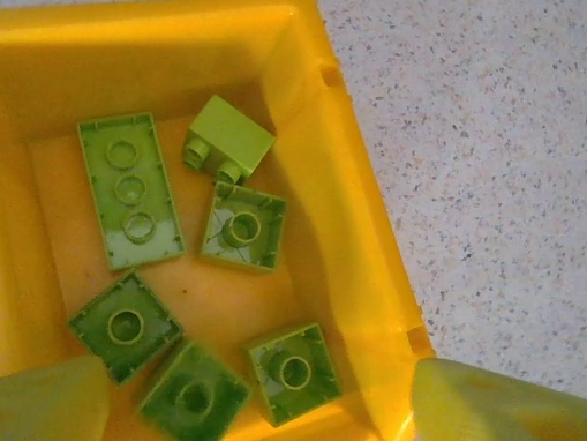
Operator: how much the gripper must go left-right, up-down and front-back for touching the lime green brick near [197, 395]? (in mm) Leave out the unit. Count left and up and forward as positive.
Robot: [22, -61, 49]
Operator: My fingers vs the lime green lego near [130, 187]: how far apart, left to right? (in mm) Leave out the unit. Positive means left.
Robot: 55
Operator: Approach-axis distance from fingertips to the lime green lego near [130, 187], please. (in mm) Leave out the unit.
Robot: 106
